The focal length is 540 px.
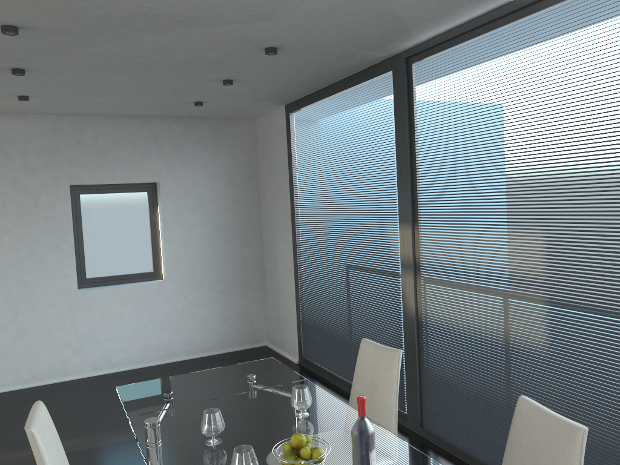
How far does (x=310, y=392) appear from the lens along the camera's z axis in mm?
2727

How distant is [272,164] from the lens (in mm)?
5922

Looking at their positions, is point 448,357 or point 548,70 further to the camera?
point 448,357

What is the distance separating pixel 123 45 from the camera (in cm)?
324

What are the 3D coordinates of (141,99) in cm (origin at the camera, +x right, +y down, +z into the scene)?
(-153, -120, 486)

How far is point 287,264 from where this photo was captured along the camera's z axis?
5.75 meters

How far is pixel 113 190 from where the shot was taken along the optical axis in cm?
585

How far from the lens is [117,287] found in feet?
18.7

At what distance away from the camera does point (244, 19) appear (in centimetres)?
289

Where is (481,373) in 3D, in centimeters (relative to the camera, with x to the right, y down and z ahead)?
(103, 85, 324)

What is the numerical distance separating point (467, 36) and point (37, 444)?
117 inches

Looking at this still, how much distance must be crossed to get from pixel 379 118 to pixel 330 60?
55 centimetres

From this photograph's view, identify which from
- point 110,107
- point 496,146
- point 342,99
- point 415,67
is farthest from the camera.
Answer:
point 110,107

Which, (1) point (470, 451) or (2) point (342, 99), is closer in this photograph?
(1) point (470, 451)

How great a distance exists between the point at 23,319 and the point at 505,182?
4.71 meters

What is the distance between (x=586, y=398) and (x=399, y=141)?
2009 mm

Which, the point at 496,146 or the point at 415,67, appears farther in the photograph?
the point at 415,67

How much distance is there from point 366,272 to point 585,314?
195cm

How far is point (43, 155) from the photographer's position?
17.6ft

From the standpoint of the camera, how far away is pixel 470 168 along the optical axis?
3192mm

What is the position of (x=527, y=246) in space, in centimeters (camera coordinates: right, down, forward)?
(116, 7, 285)

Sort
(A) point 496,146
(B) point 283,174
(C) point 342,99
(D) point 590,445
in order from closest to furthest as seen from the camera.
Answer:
(D) point 590,445
(A) point 496,146
(C) point 342,99
(B) point 283,174

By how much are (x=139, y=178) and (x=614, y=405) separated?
482 centimetres
